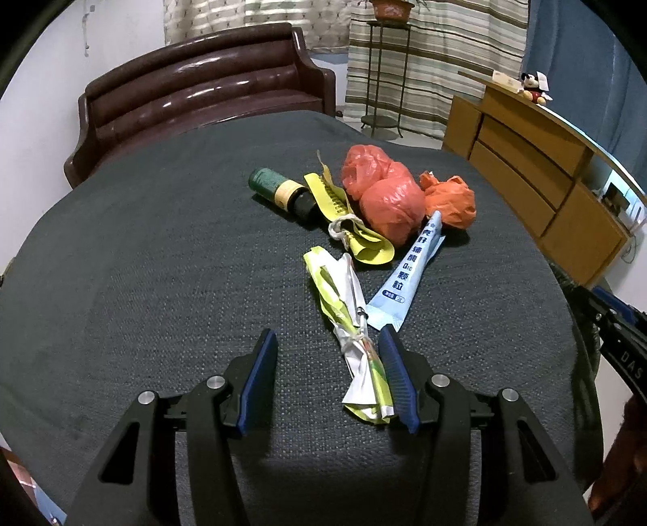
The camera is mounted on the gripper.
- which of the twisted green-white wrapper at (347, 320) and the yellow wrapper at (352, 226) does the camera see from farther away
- The yellow wrapper
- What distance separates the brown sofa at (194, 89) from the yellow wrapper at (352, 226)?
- 193.1 cm
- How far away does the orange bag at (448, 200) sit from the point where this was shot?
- 14.8 cm
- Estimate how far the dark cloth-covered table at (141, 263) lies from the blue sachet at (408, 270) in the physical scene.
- 18.6 cm
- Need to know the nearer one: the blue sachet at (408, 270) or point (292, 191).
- The blue sachet at (408, 270)
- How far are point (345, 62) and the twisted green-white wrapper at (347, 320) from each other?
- 225.4 cm
